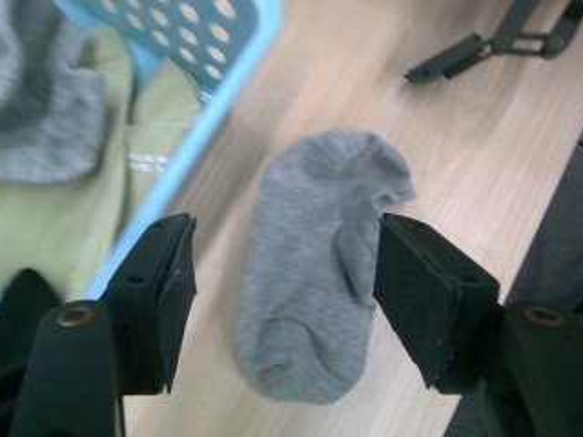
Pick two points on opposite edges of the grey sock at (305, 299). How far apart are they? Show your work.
Actual size: about 13.7 cm
Edge pixels: (277, 397), (354, 131)
Apparent size = sqrt((354 - 277)^2 + (397 - 131)^2) = 277 px
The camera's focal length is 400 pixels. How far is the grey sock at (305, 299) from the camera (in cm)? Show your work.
Depth = focal length * actual size / apparent size = 400 * 13.7 / 277 = 19.8 cm
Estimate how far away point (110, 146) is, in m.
0.176
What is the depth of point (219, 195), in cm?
20.9
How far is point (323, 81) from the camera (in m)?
0.226
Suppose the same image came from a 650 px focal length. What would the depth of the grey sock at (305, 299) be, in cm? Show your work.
Depth = focal length * actual size / apparent size = 650 * 13.7 / 277 = 32.1 cm
